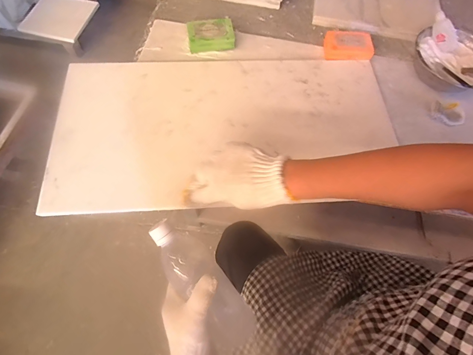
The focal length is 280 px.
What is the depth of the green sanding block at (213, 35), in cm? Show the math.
Opposite edges: (188, 38), (234, 33)
True size ≈ 9.6 cm
Size in the image = √((234 − 188)² + (38 − 33)²) = 46 px
Depth = focal length × true size / size in the image = 280 × 9.6 / 46 = 58.4 cm
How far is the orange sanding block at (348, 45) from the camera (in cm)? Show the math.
Opposite edges: (323, 45), (373, 45)
True size ≈ 10.6 cm
Size in the image = 373 − 323 = 50 px
Depth = focal length × true size / size in the image = 280 × 10.6 / 50 = 59.4 cm
